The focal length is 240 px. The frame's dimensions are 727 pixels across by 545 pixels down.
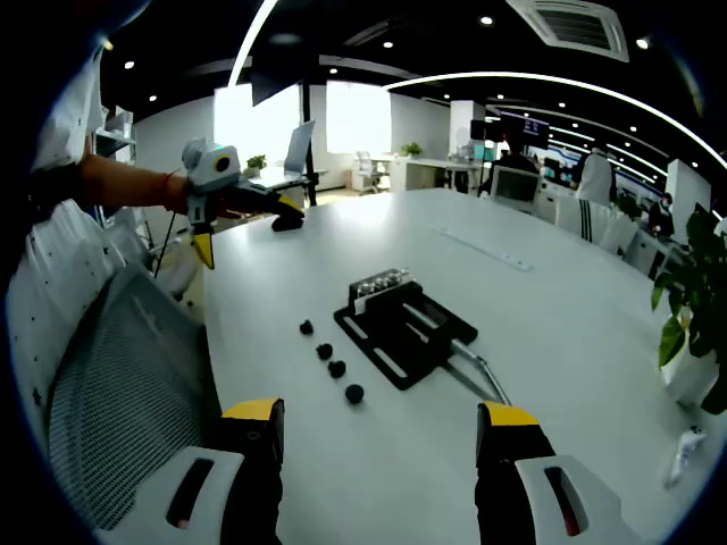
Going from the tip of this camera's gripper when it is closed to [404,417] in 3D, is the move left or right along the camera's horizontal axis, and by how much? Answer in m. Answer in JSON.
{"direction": "right", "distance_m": 0.025}

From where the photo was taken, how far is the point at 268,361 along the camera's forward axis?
26.1 cm

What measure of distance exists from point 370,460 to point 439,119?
7.069 metres

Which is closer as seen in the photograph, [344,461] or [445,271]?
[344,461]

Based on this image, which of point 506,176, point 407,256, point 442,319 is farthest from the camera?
point 506,176

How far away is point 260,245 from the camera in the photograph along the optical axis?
55.3cm

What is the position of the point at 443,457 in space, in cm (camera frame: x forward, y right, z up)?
(17.0, 6.1, -14.7)

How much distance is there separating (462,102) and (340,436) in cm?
691.9

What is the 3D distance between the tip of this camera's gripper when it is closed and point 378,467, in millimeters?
97

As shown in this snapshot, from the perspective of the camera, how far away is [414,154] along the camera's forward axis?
393.3cm

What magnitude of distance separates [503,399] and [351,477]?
16.2 cm

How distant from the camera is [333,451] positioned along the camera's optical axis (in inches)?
6.97

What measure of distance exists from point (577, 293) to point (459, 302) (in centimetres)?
29.9

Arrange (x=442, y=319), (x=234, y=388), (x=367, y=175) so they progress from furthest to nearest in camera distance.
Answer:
1. (x=367, y=175)
2. (x=442, y=319)
3. (x=234, y=388)

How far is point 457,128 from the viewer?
4.996m

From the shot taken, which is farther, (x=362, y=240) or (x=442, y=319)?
(x=362, y=240)

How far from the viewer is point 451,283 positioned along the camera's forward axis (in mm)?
405

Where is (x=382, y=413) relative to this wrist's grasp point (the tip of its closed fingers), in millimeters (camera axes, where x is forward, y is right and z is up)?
(86, 3, -58)

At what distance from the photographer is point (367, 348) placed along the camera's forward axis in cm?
27.8

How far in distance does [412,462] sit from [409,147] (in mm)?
4664

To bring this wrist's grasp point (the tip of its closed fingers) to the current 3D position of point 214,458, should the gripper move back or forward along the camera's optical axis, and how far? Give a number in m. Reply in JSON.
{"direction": "back", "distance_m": 0.079}

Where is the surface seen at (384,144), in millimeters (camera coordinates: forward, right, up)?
(4759, 217, 3298)

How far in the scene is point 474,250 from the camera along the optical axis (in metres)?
0.527

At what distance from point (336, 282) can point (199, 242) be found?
236mm

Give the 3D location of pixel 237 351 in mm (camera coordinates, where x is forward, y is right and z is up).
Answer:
(271, -178, -80)

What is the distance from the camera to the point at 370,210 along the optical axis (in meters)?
0.785

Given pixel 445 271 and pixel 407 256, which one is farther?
pixel 407 256
